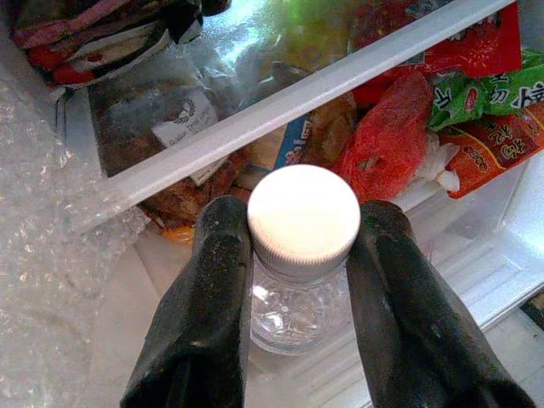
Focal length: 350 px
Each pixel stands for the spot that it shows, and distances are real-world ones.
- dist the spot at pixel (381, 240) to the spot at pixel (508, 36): 0.419 m
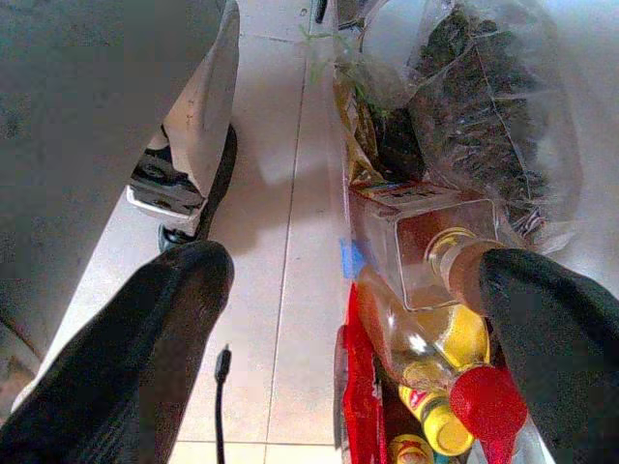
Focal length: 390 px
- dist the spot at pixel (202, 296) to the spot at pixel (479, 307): 0.072 m
